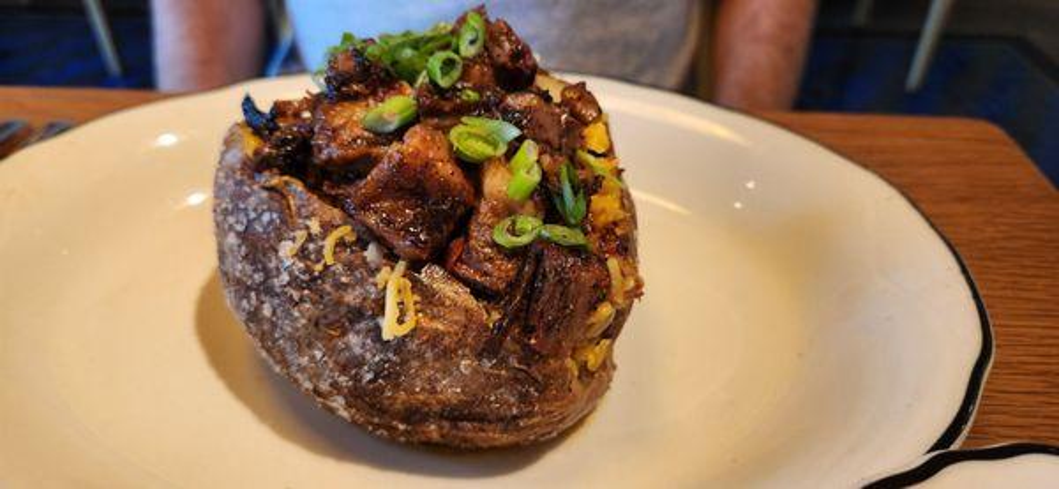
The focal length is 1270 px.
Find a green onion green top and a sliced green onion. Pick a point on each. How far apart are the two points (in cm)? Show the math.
Green onion green top: pixel (480, 138), depth ≈ 29.6 cm
Sliced green onion: pixel (570, 196), depth ≈ 29.5 cm
Gap in the image plane ≈ 2.5 cm
Depth gap = 29.6 - 29.5 = 0.1 cm
Straight-line distance = √(gap in the image plane² + depth gap²) = √(2.5² + 0.1²) = 2.5 cm
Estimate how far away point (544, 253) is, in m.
0.28
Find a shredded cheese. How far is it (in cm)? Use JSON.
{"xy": [396, 304], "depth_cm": 28.0}
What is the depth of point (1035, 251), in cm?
38.0
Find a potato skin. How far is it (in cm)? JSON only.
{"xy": [348, 327], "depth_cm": 28.7}
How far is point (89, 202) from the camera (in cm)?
37.4
